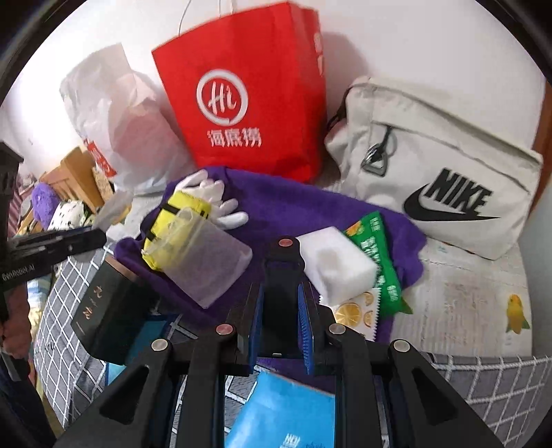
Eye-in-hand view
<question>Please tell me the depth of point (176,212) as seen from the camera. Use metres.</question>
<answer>0.254 metres.</answer>
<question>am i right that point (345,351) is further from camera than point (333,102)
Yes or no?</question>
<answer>No.</answer>
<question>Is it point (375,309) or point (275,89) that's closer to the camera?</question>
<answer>Point (375,309).</answer>
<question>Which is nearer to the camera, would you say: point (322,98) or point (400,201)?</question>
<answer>Point (400,201).</answer>
